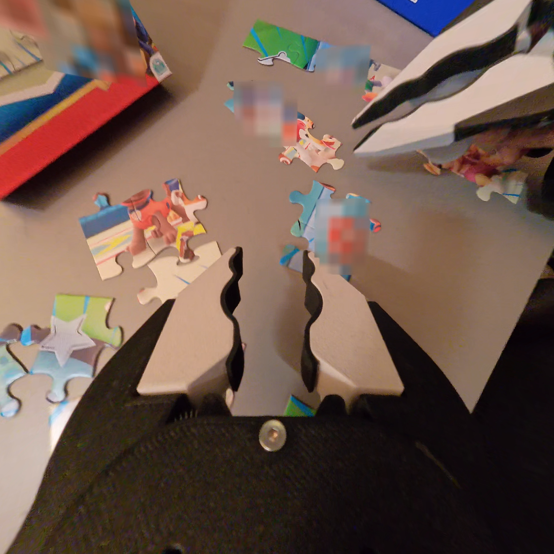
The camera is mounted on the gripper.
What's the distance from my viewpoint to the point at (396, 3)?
268 mm.
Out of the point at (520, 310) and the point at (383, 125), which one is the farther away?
The point at (520, 310).
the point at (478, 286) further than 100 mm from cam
Yes.
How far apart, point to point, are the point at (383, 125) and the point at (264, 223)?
112 mm.
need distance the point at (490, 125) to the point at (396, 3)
272 mm.
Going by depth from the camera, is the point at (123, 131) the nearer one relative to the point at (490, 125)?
No.
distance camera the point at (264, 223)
204 mm.
